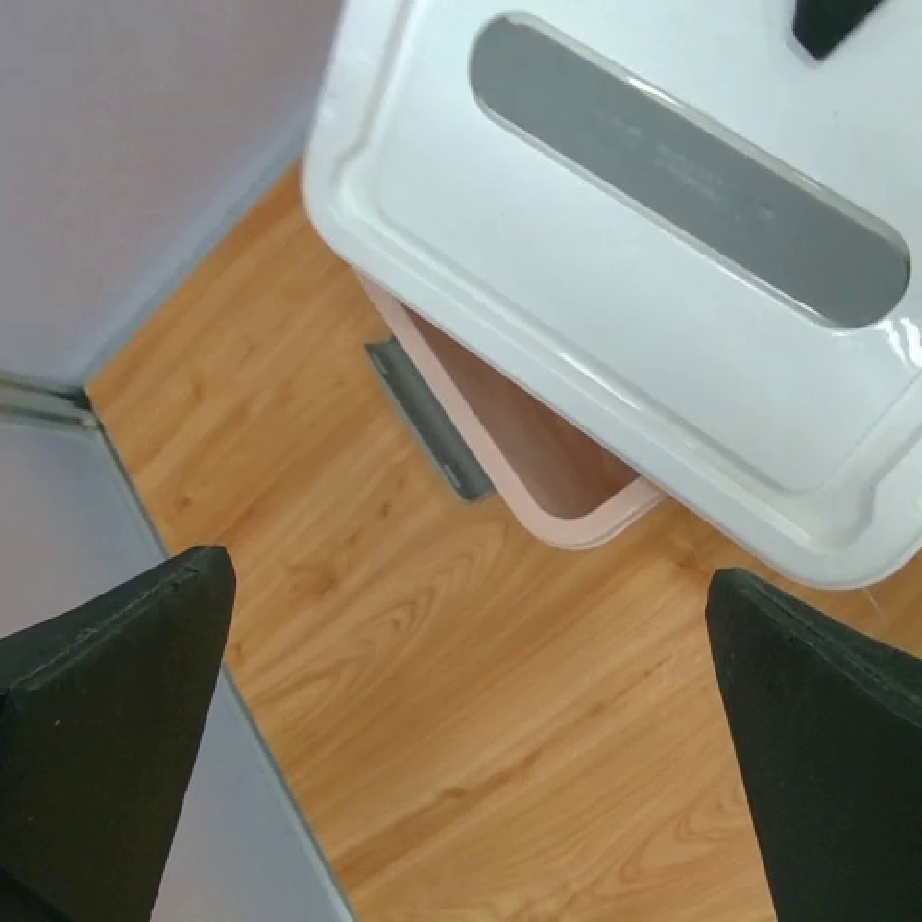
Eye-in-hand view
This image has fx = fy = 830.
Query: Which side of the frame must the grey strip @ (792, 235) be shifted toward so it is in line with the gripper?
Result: Left.
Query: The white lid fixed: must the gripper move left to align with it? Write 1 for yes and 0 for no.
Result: 0
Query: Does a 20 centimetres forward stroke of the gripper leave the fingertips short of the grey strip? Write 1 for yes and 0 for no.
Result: 0
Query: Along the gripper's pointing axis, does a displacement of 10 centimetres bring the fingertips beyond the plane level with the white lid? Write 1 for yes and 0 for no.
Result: 0
